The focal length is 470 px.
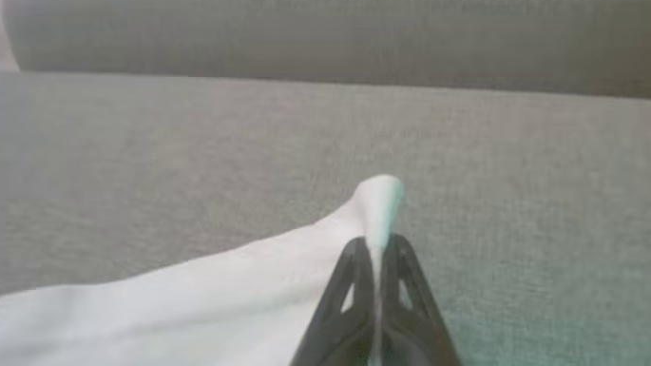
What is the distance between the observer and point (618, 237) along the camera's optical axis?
12.5 centimetres

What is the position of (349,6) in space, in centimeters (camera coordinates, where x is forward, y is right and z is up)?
(31.6, 1.6, 11.6)

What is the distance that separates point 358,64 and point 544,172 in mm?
201

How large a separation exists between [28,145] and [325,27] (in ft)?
0.628

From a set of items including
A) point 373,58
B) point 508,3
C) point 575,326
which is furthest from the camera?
point 373,58

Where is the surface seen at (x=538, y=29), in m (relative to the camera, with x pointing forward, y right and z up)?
(0.293, 0.136, 0.098)

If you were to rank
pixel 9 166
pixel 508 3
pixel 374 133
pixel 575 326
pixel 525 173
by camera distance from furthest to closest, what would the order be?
pixel 508 3 > pixel 9 166 > pixel 374 133 > pixel 525 173 > pixel 575 326

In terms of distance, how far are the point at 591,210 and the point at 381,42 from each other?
8.62 inches

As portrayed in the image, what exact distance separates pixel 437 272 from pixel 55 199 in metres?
0.144

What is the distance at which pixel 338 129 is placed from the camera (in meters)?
0.179

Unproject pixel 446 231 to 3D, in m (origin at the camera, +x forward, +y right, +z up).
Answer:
(0.138, 0.036, -0.015)

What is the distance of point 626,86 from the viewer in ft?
0.969

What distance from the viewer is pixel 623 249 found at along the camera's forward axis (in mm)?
122

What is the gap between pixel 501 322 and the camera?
0.115m

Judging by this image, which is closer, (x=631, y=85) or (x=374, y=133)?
(x=374, y=133)

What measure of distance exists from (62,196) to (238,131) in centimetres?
6.9

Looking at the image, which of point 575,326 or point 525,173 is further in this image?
point 525,173

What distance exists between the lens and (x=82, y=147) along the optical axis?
0.664 ft

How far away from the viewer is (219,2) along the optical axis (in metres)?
0.331

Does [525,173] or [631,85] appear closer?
[525,173]

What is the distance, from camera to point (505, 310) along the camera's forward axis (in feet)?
0.385

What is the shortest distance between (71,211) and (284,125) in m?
0.083

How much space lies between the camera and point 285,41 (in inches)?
13.12
